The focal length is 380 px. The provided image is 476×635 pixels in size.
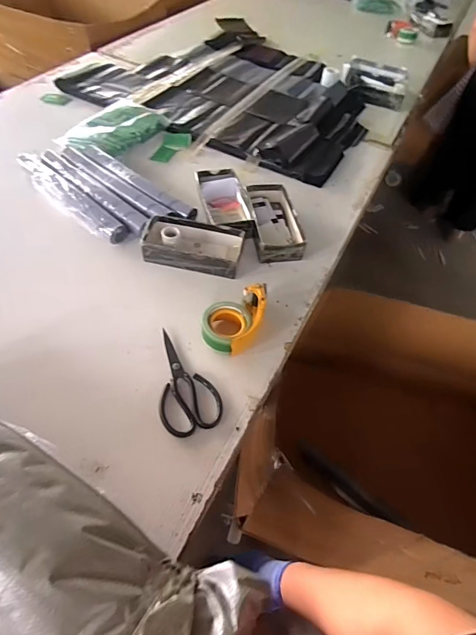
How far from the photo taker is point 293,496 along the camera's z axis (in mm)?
910

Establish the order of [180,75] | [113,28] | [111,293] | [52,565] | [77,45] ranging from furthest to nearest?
[77,45] → [113,28] → [180,75] → [111,293] → [52,565]

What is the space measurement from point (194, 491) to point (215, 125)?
108.5cm

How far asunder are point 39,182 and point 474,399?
1.546 m

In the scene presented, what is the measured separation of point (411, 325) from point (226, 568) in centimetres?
122.4

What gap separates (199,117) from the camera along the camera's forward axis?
1.236 m

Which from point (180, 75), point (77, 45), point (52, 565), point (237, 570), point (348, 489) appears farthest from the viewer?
point (77, 45)

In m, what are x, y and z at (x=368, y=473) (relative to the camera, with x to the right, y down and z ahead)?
(0.538, 0.641, 1.553)

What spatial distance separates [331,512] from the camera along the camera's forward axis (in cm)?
87.8

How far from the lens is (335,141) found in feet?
4.043

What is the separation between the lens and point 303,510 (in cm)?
91.0

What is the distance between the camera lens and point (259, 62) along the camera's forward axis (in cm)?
154.1

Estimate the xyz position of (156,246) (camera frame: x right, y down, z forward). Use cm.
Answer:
(-17.6, -15.3, 81.9)

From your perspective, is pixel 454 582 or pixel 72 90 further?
pixel 72 90

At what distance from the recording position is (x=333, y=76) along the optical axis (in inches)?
58.45

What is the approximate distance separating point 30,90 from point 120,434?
49.19 inches

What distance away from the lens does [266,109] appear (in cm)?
128.6

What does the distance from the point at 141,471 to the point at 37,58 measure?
2.281 meters

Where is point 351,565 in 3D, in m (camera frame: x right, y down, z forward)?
(0.268, 0.582, 0.887)

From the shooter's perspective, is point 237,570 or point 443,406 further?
point 443,406

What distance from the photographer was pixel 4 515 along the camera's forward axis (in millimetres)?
422

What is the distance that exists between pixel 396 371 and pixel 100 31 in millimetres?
1998

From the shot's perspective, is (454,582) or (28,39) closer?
(454,582)
